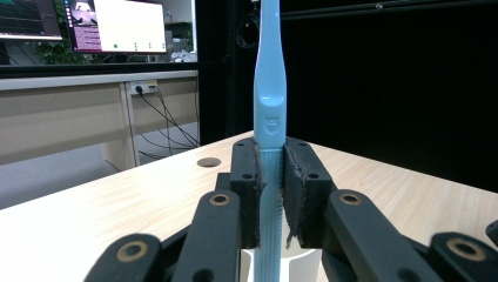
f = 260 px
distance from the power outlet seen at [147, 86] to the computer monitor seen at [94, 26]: 17.3 in
